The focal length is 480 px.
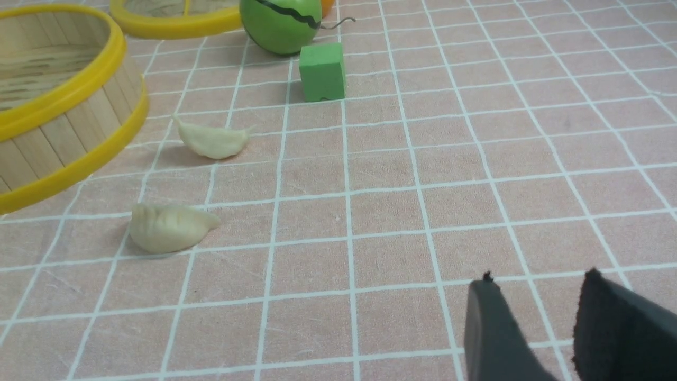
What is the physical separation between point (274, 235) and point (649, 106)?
297mm

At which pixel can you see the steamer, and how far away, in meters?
(53, 138), 0.334 meters

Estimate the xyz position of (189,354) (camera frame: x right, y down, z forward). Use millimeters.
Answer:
(-82, 80, 249)

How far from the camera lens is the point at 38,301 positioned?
282 mm

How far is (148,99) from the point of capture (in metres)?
0.43

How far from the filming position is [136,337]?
0.26m

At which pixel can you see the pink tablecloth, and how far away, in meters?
(476,158), 0.341 meters

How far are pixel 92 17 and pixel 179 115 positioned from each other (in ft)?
0.40

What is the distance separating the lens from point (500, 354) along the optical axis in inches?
3.27

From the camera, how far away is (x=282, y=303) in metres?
0.27

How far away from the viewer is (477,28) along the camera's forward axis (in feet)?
1.59

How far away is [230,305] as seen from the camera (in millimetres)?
268

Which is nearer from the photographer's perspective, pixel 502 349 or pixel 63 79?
pixel 502 349

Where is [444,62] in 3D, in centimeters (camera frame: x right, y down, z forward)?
(8.8, -12.6, 44.2)

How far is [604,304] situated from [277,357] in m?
0.18

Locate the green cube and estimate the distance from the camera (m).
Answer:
(322, 72), 0.395 m

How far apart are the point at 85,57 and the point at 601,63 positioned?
46.3cm

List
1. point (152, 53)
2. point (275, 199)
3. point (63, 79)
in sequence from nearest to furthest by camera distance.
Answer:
point (275, 199) → point (63, 79) → point (152, 53)

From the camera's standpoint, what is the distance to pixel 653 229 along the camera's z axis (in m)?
0.28

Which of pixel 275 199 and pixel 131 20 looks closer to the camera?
pixel 275 199
